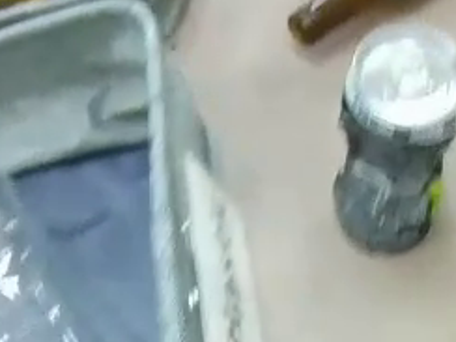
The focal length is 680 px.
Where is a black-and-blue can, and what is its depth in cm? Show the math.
Position in the image: (400, 141)
Edge pixels: (341, 122), (445, 152)
Apparent size = √((445 − 341)² + (152 − 122)²) = 108 px
True size ≈ 4.9 cm
Depth = focal length × true size / apparent size = 680 × 4.9 / 108 = 30.9 cm
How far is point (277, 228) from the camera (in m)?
0.401
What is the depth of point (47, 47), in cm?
36.4
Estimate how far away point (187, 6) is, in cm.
50.0
